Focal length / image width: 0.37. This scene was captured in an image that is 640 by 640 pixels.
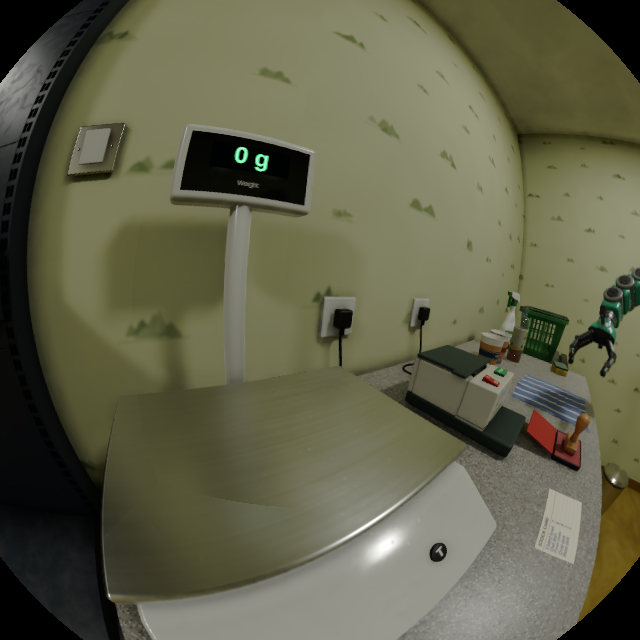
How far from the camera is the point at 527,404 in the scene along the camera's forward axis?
42.6 cm

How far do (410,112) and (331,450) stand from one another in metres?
0.815

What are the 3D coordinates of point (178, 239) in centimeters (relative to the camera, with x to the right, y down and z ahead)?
(-21.4, -12.2, 30.6)

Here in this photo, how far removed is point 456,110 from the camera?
1.960 ft

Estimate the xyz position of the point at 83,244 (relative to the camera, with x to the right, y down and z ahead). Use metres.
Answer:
(-0.350, -0.112, 0.218)

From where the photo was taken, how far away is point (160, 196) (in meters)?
0.270

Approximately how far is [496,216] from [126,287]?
1.488m

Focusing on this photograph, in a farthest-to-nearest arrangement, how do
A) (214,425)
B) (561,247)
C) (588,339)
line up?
(561,247), (588,339), (214,425)

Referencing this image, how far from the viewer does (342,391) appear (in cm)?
29.4

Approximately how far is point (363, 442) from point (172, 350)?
0.322m

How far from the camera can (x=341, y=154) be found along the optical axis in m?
0.412

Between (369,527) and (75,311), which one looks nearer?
(369,527)

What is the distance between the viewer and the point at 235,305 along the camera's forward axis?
27.7cm

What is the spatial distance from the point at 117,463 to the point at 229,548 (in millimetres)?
115

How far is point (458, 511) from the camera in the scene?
14.2 centimetres

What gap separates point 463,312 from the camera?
88.7 cm

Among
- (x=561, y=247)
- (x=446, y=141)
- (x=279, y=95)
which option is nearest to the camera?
(x=279, y=95)

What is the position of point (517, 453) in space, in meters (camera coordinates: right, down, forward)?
(0.349, 0.236, 0.274)

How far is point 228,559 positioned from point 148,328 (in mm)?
341

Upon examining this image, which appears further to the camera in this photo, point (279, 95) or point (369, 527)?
point (279, 95)

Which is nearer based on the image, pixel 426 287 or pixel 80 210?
pixel 80 210

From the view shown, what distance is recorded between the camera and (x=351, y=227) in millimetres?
473

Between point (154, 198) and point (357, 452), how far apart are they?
0.416m
